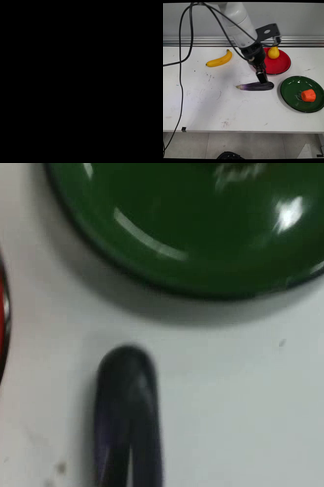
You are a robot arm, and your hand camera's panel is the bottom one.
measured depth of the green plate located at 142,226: 0.370 meters
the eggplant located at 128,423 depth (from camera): 0.312 meters
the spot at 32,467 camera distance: 0.351 meters
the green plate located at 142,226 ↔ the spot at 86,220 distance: 0.038 meters
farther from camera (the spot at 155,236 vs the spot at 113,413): The spot at 155,236
